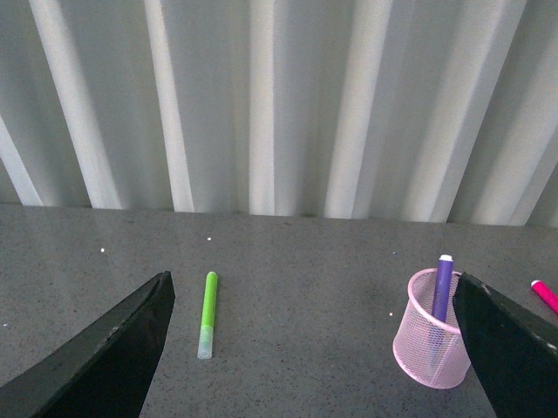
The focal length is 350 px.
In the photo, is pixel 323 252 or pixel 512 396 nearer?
pixel 512 396

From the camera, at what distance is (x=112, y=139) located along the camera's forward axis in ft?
1.961

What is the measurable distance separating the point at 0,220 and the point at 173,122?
1.224 feet

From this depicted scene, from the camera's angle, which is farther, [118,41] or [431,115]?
[431,115]

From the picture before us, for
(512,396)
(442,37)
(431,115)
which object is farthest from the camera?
(431,115)

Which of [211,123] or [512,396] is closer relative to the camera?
[512,396]

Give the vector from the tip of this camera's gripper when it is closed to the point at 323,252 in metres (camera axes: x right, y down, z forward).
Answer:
(0.064, 0.042, 0.478)

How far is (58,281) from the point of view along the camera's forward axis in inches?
19.37

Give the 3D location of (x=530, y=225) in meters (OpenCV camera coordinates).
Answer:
(0.501, 0.024, 0.687)

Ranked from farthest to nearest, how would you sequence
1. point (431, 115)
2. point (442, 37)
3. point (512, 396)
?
point (431, 115), point (442, 37), point (512, 396)

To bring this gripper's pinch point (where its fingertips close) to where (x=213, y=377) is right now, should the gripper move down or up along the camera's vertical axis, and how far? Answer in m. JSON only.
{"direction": "down", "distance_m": 0.156}

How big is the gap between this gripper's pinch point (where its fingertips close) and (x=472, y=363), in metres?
0.047

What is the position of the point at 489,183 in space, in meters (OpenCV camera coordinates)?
(0.396, -0.058, 0.650)

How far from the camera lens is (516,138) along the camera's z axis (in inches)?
23.14

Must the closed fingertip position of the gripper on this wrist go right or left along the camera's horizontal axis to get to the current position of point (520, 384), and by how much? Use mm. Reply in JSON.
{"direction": "right", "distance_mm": 44}

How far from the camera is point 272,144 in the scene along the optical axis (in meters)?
0.580

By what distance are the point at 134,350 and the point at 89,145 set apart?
60.1 cm

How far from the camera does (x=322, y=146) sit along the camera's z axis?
62.7cm

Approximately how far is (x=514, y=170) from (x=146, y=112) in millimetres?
653

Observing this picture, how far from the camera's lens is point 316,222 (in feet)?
2.162

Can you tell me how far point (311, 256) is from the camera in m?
0.567

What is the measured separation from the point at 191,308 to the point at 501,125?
0.587 metres

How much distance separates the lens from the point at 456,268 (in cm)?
55.9

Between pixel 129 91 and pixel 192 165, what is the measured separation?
0.521 feet

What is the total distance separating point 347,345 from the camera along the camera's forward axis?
1.382 feet

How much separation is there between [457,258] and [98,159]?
63.6 cm

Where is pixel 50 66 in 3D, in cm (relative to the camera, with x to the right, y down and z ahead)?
(-34.7, -22.4, 52.2)
